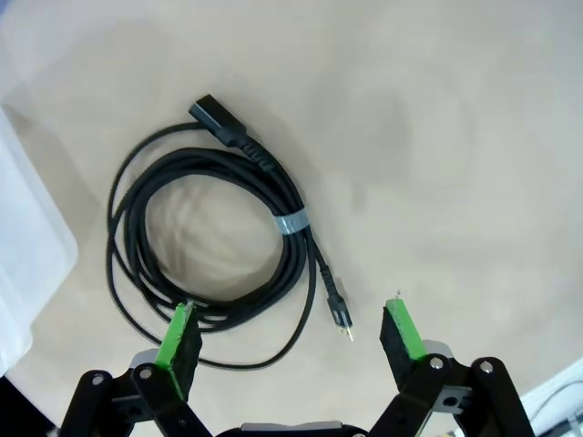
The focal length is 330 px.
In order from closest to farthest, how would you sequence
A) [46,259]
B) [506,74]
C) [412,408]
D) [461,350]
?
[412,408], [506,74], [46,259], [461,350]

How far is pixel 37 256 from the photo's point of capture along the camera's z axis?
175 millimetres

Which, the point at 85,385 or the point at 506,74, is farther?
the point at 506,74

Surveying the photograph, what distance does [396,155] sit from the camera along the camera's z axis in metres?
0.18

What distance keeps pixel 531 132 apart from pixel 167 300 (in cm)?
28.1

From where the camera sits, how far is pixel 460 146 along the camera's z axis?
17.6 centimetres

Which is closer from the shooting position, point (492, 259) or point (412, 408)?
point (412, 408)

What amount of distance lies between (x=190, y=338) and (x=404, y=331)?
3.44 inches

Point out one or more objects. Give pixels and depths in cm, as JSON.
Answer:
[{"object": "coil", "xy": [210, 232], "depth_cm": 21.0}]

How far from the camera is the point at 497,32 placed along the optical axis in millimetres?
144

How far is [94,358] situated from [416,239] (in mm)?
321

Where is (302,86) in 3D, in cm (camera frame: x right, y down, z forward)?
(0.7, -7.6, 17.1)

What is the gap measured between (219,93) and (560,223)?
0.829 ft

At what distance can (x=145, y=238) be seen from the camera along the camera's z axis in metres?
0.21

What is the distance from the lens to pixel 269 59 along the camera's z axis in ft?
0.55

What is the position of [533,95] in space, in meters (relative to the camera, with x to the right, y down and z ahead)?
(0.153, -0.082, 0.156)

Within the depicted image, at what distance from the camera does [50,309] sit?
0.26 m

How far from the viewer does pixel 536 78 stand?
152mm
